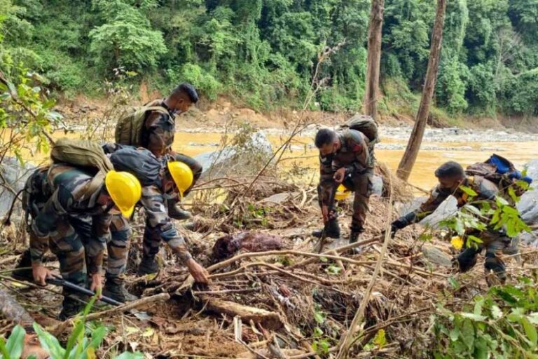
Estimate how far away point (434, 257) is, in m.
4.457
